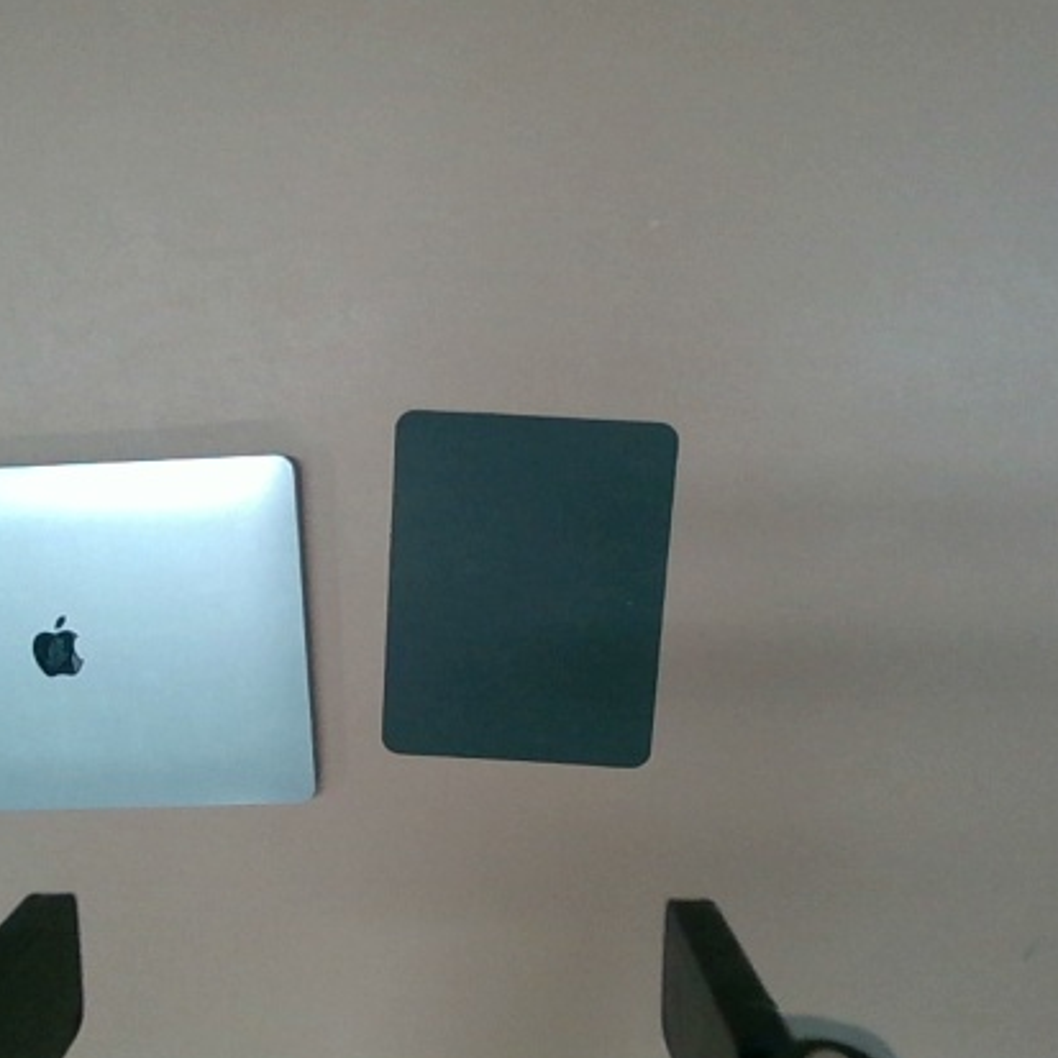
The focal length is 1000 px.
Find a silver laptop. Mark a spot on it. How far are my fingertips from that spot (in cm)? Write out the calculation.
Where the fingertips would meet: at (371, 949), depth ≈ 16.4 cm
Silver laptop: at (42, 634), depth ≈ 59.7 cm
Forward = object depth - fingertip depth = 59.7 - 16.4 = 43.3 cm
Right of the fingertips ≈ -22.6 cm
Down from the fingertips ≈ -2.6 cm
Distance = √(forward² + right² + down²) = √(43.3² + (-22.6)² + (-2.6)²) = 48.9 cm
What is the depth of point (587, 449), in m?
0.579
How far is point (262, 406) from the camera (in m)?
0.581
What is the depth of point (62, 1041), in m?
0.150
